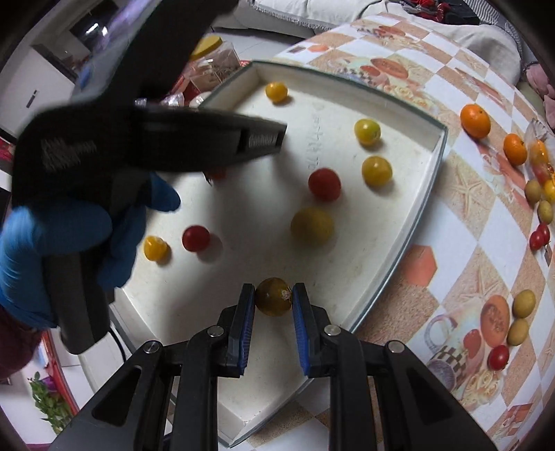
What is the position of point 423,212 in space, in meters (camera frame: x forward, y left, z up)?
(0.133, -0.116, 0.019)

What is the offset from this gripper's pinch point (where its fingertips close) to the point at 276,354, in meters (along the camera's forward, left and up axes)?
(0.003, -0.002, -0.045)

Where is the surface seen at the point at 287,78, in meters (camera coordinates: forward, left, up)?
(0.177, -0.016, 0.165)

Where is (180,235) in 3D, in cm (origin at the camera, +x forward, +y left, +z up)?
(17.4, 8.0, 0.2)

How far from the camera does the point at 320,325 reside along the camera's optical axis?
0.274 feet

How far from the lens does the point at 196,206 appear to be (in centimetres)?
17.7

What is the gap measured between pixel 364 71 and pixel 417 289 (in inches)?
9.50

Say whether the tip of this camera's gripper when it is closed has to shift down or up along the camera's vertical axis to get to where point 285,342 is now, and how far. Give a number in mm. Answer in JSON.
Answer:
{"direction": "down", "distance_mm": 35}

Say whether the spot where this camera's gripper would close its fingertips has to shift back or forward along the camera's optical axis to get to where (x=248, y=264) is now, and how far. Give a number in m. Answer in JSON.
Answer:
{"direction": "forward", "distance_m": 0.023}

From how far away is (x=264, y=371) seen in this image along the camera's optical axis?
131 mm

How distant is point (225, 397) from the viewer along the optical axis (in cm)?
13.2

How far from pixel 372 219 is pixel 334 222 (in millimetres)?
28

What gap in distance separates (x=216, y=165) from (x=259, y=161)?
0.373 feet

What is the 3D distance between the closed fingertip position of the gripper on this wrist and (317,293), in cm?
3.0

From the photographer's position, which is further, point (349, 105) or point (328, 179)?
point (349, 105)

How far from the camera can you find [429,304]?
0.117 meters

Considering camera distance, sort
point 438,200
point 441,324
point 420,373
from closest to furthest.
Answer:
point 420,373 < point 441,324 < point 438,200

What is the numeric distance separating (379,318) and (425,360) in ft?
0.181

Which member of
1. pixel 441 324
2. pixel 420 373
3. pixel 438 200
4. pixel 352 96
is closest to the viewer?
pixel 420 373

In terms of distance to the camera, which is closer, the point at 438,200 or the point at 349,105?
the point at 438,200

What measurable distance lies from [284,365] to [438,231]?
0.151 metres

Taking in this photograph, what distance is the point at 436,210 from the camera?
13.0cm

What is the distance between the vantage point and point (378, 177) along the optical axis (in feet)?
0.428

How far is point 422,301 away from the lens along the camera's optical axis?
0.119 metres

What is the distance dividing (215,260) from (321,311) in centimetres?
9.4

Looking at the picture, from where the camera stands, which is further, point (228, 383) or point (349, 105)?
point (349, 105)

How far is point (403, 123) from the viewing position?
13.8 centimetres
